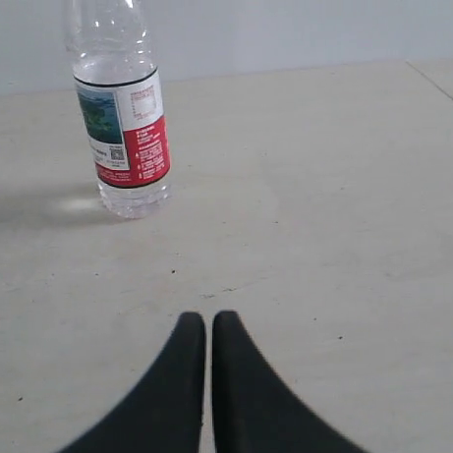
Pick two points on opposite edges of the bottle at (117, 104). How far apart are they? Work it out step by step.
Actual span ≈ 6.0 cm
Edges: (82, 113), (160, 95)
Span in the image = √((160 - 82)² + (113 - 95)²) = 80 px
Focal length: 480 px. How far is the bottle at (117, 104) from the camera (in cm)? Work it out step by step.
Distance from the camera = focal length · actual span / span in the image = 480 · 6.0 / 80 = 36.0 cm
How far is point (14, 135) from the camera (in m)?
0.556
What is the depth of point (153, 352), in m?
0.310
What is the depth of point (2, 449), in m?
0.266
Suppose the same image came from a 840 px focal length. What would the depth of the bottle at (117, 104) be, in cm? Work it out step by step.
Distance from the camera = focal length · actual span / span in the image = 840 · 6.0 / 80 = 63.0 cm
